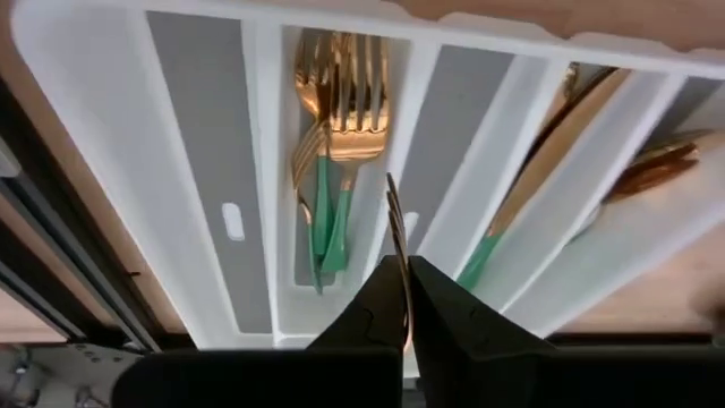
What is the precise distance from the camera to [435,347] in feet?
0.231

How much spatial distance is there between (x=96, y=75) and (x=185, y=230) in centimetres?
10.4

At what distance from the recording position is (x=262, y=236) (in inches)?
9.73

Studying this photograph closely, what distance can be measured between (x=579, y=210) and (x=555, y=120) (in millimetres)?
57

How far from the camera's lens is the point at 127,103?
14.1cm

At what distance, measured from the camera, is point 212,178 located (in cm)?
20.0

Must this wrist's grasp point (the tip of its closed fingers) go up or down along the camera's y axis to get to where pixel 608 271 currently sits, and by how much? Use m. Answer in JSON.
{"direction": "down", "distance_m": 0.027}

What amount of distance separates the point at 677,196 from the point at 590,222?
5.8 centimetres

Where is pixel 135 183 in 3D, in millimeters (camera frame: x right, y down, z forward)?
(-99, -10, 156)

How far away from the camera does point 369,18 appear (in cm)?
11.8

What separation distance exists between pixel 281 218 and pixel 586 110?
0.170 m

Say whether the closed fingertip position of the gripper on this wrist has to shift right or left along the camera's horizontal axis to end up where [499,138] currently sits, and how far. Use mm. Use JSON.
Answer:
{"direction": "right", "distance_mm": 58}

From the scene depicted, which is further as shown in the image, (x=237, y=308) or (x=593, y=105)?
(x=237, y=308)

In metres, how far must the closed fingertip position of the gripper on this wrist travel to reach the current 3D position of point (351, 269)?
0.156

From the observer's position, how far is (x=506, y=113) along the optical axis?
17.7 cm

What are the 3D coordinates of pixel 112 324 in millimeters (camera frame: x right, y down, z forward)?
(-232, 110, 335)

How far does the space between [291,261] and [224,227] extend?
0.056 metres

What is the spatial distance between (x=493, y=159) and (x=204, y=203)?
165 millimetres

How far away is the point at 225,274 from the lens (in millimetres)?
274

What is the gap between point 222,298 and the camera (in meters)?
0.290

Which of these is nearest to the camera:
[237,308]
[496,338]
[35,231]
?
[496,338]

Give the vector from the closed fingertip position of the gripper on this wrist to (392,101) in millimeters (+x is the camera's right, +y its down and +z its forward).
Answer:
(2, -64, 49)

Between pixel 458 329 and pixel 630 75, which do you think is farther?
pixel 630 75

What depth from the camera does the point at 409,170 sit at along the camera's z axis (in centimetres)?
21.8

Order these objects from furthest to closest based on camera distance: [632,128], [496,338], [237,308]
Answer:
[237,308] → [632,128] → [496,338]

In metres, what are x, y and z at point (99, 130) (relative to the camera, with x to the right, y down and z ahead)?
(-0.096, -0.027, 0.132)

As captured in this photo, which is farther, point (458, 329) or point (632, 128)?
point (632, 128)
